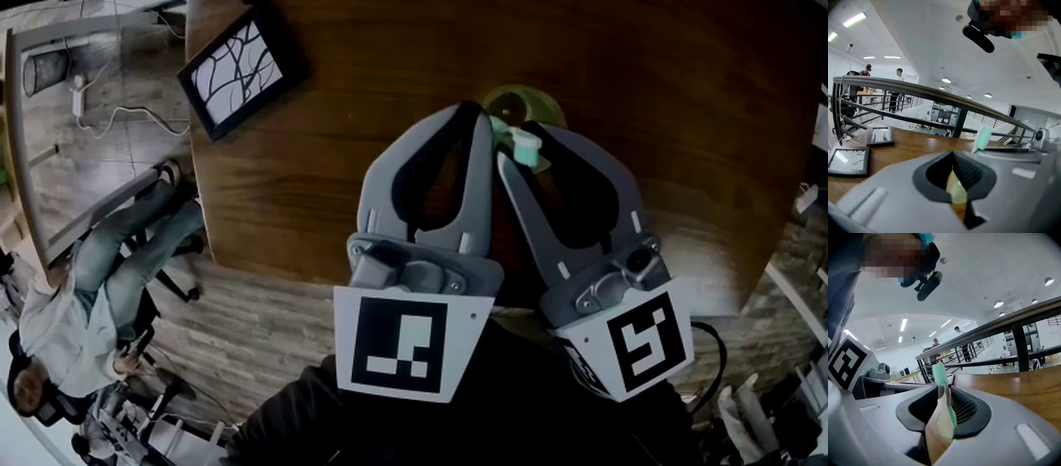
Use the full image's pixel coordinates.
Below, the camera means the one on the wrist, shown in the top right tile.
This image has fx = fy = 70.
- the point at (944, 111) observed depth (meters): 6.56
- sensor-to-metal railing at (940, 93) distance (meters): 0.42
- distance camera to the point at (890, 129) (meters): 0.33
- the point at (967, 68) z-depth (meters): 3.16
